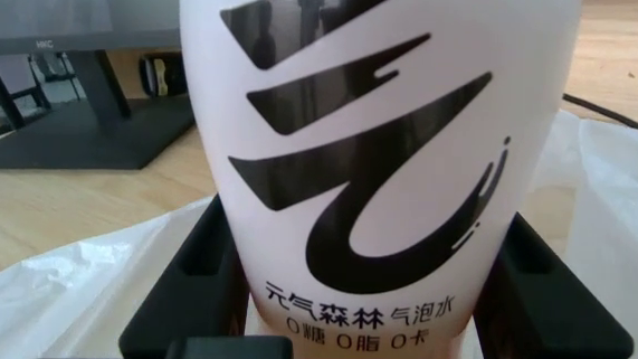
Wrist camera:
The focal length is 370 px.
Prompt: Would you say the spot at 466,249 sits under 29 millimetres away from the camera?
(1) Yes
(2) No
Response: (2) No

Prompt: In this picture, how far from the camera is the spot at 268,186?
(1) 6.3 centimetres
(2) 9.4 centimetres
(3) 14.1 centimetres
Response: (1) 6.3 centimetres

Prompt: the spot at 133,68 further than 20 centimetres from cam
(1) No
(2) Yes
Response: (2) Yes

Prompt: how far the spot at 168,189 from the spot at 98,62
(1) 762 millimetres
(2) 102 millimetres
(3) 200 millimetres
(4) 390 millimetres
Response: (3) 200 millimetres

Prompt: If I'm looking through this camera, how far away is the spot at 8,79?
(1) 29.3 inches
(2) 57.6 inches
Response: (1) 29.3 inches

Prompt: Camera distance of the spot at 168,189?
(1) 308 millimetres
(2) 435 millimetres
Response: (1) 308 millimetres

